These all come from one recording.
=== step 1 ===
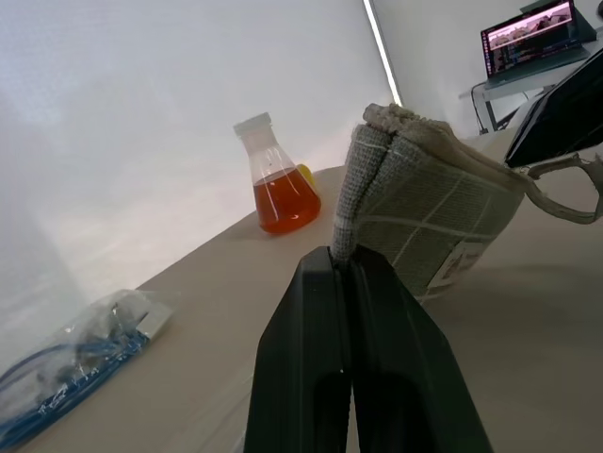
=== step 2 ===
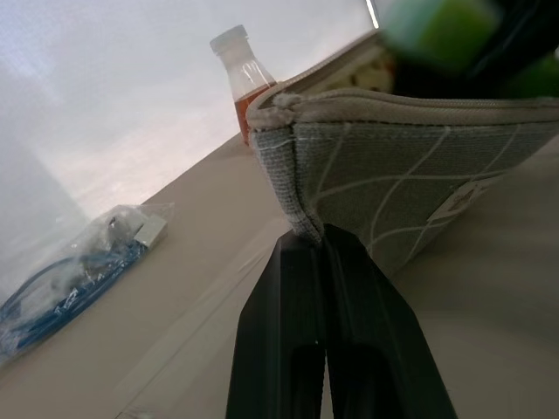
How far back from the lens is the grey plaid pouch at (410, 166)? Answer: 106 mm or so.
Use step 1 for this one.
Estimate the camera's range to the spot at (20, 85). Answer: About 609 mm from the camera.
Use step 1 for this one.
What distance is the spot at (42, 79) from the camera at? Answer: It's 630 mm away.
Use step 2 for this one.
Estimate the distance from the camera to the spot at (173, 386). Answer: It's about 185 mm away.
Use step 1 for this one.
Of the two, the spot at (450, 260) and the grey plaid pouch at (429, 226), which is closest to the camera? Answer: I'd say the grey plaid pouch at (429, 226).
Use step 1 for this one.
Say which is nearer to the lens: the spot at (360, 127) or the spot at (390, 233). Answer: The spot at (360, 127), I think.
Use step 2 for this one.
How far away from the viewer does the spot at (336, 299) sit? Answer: 66 mm from the camera.
